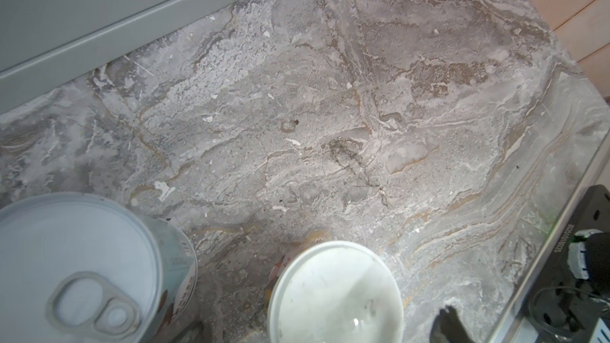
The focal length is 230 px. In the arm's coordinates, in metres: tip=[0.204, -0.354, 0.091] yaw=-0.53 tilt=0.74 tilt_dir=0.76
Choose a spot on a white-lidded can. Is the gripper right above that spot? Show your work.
White-lidded can: at (98, 266)
Going straight down, the gripper lands at: (312, 328)
Gap right in the picture: about -0.090 m
Gap up in the picture: about 0.025 m
Picture right, in the arm's axes = (cos(yaw), sin(yaw)) = (cos(-0.53), sin(-0.53)) = (0.863, -0.506)
Picture up, in the arm's axes = (-sin(yaw), cos(yaw)) = (0.506, 0.863)
Move = gap right * picture right + gap up * picture up = -0.090 * (0.863, -0.506) + 0.025 * (0.506, 0.863) = (-0.065, 0.067) m
New position = tip + move = (0.204, -0.354) + (-0.065, 0.067) = (0.139, -0.287) m
Length of the move = sqrt((-0.065)^2 + 0.067^2) = 0.093 m
Lined up (within 0.02 m)? 0.093 >= 0.02, so no
